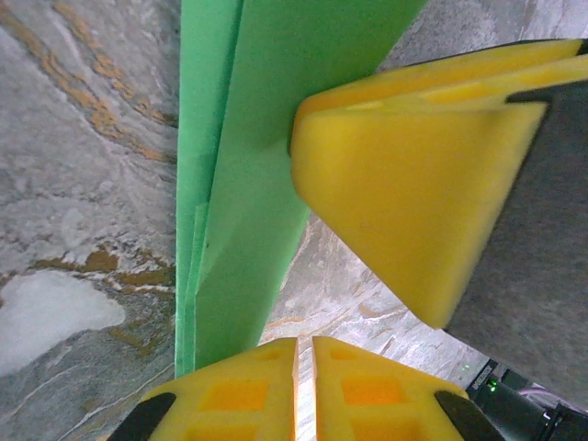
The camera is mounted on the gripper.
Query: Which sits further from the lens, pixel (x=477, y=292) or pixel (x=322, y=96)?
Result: Pixel (x=322, y=96).
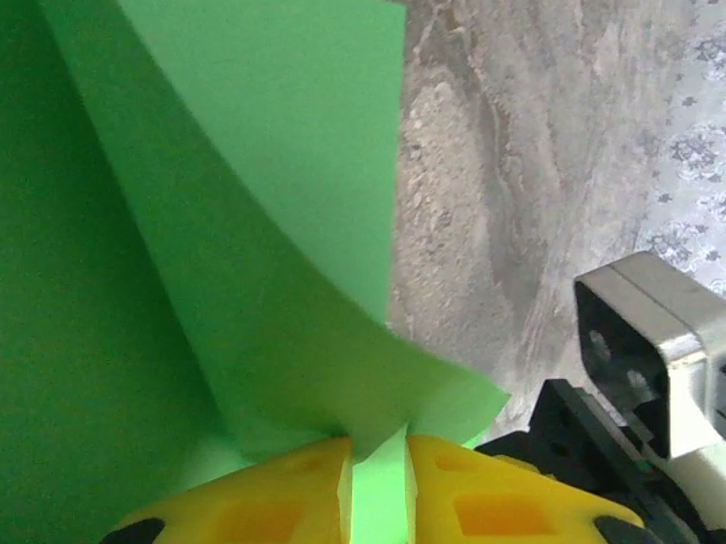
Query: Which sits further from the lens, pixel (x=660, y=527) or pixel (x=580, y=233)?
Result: Pixel (x=580, y=233).
